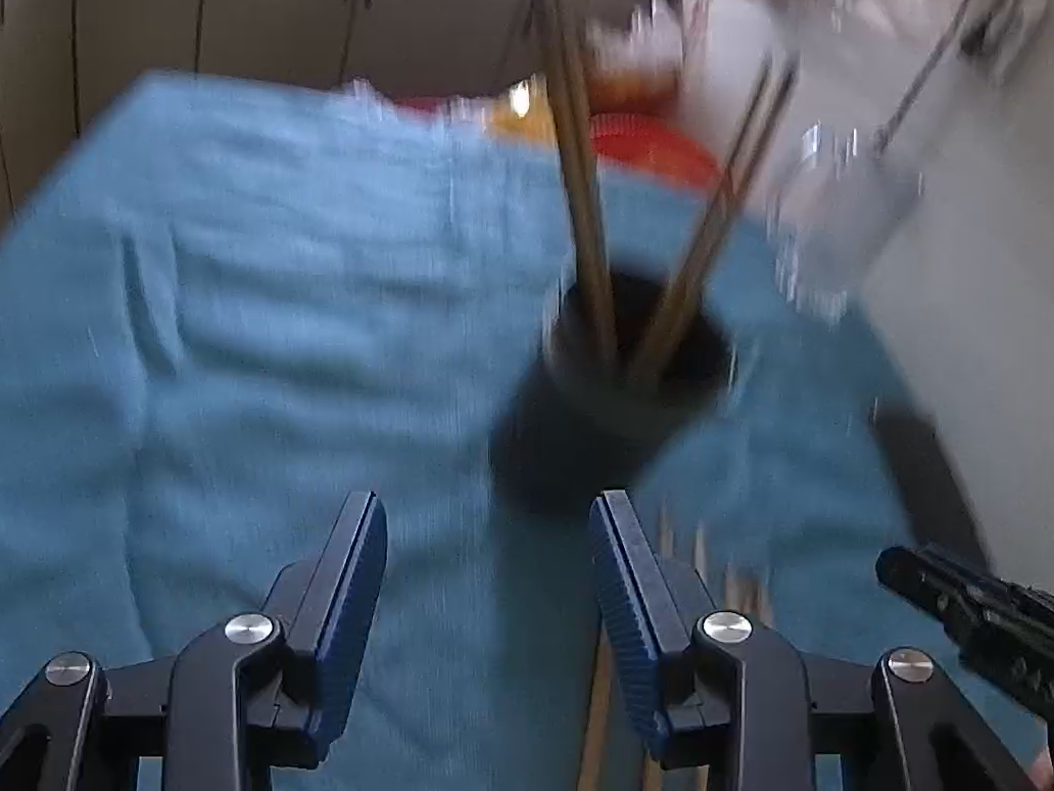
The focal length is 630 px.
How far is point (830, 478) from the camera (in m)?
0.366
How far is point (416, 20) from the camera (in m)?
1.291
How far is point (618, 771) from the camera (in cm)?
20.8
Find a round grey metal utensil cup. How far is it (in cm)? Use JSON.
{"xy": [576, 432], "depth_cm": 24.9}
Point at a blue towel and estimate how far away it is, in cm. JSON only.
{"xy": [265, 304], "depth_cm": 33.0}
